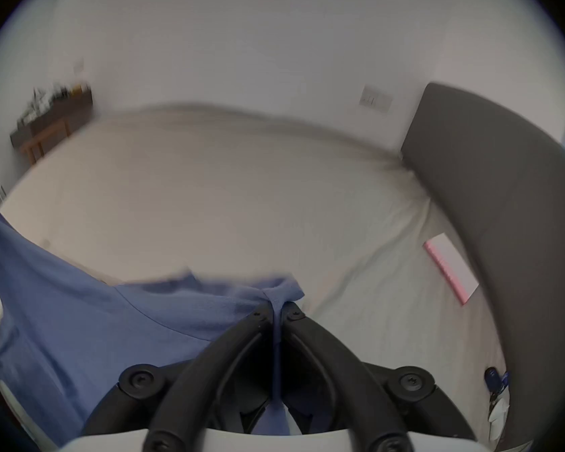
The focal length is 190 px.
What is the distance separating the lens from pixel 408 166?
861 mm

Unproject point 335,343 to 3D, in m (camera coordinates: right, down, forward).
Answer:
(0.022, 0.049, 0.068)

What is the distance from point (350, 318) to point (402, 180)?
2.277ft

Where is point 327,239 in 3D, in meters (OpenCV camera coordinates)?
(0.094, 0.029, 0.393)

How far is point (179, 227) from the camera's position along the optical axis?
0.343 meters

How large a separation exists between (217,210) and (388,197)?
528mm

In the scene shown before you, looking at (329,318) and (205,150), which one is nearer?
(329,318)

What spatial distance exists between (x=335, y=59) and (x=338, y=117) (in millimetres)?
331

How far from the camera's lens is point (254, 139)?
678mm

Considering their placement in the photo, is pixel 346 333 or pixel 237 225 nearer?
pixel 346 333

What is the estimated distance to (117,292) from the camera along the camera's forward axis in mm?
210

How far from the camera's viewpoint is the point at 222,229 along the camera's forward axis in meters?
0.362

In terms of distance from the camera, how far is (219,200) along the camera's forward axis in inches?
16.35

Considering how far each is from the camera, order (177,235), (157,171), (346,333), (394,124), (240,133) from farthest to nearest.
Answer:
(394,124)
(240,133)
(157,171)
(177,235)
(346,333)

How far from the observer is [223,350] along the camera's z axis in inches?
2.46

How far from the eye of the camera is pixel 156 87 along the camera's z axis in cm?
79.6

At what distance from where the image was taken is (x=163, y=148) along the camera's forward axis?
0.543m

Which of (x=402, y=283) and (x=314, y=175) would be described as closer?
(x=402, y=283)

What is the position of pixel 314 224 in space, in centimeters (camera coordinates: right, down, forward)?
(7.0, -0.4, 41.7)

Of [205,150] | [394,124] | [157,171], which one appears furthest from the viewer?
[394,124]

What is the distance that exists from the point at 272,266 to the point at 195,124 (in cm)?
75.7

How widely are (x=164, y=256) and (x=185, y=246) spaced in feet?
0.142

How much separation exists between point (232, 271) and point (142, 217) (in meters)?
0.240
